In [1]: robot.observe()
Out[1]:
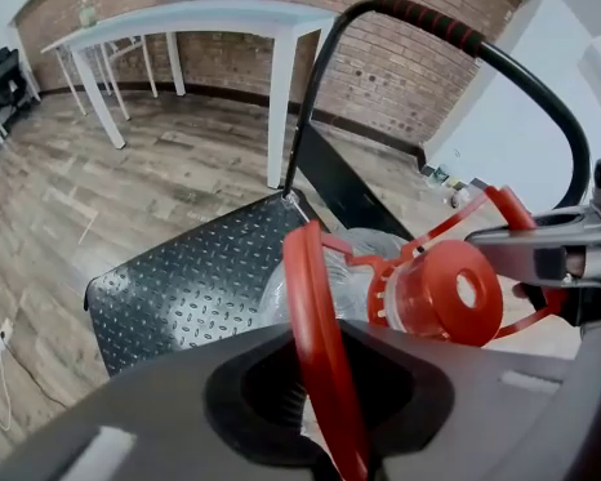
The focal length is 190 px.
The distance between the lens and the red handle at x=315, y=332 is 75 mm.
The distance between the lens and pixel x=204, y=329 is 517 mm.
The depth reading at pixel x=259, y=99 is 1236 mm.
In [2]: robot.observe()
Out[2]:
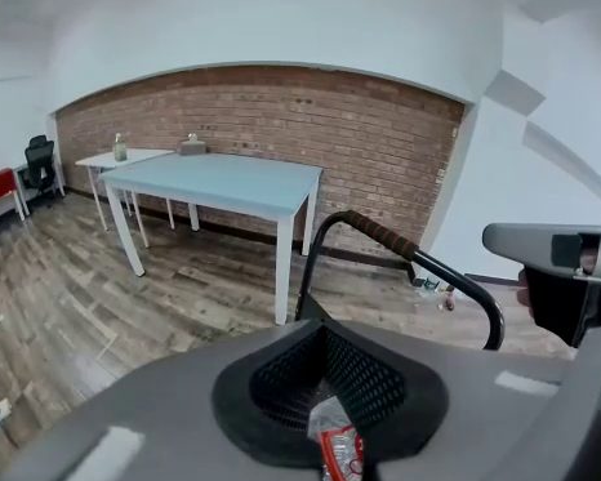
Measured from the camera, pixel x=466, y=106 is 841 mm away.
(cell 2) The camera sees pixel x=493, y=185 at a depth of 893 mm.
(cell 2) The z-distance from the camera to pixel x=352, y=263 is 1619 mm.
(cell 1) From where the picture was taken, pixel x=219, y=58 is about 995 mm away.
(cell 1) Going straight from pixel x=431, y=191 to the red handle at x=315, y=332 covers 1475 mm.
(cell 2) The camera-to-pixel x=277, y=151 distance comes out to 1325 mm.
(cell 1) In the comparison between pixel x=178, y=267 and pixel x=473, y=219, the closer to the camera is pixel x=178, y=267.
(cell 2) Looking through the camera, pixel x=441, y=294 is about 1323 mm away.
